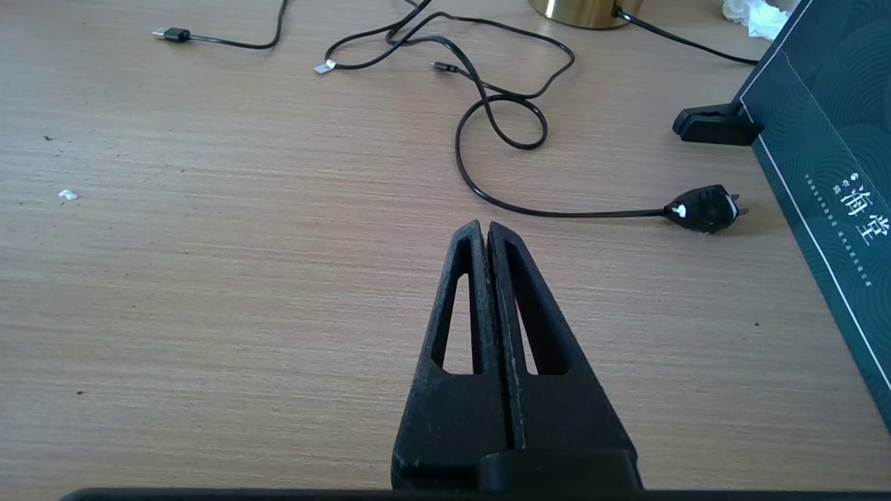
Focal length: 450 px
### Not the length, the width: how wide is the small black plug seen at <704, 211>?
31 mm

